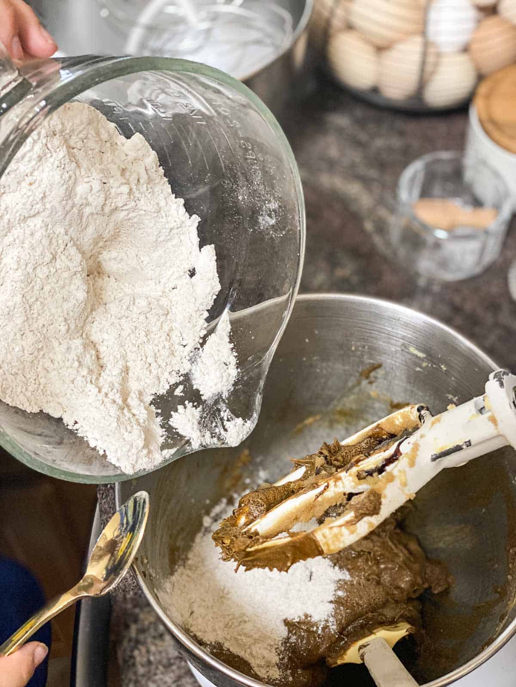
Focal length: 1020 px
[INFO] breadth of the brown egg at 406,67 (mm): 41
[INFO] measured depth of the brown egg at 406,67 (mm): 783
